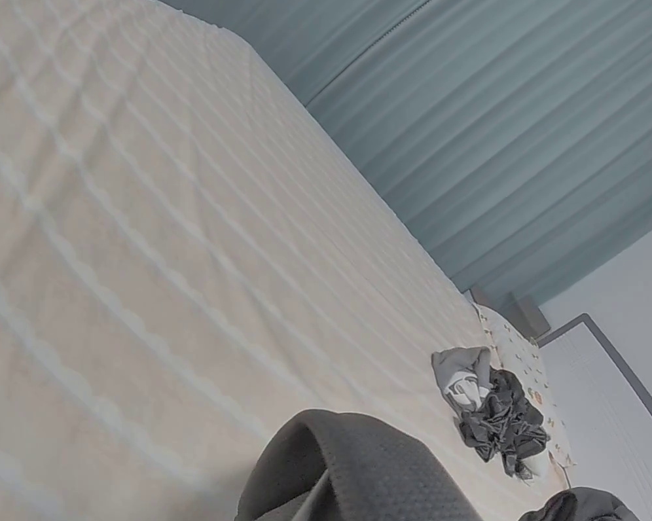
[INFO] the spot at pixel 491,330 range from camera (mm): 1315
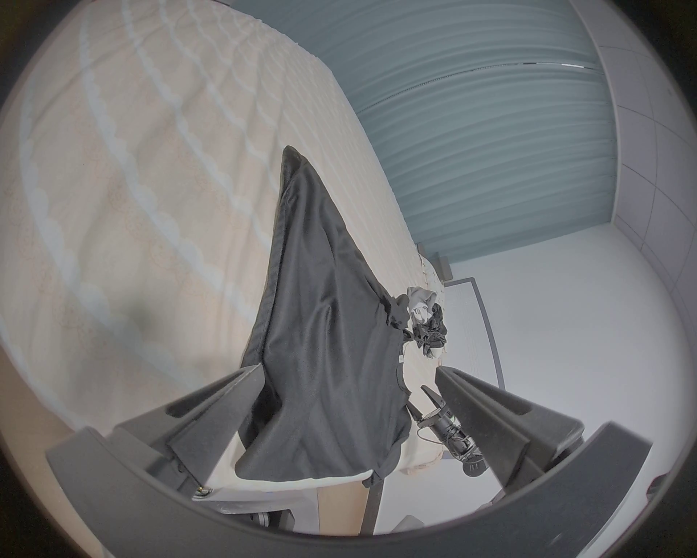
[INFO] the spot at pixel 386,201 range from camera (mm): 891
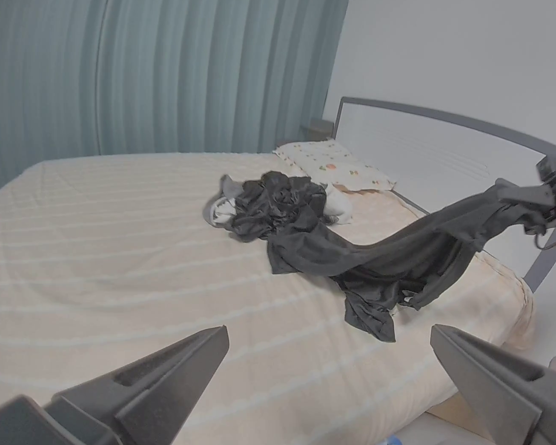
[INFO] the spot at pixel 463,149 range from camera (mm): 611
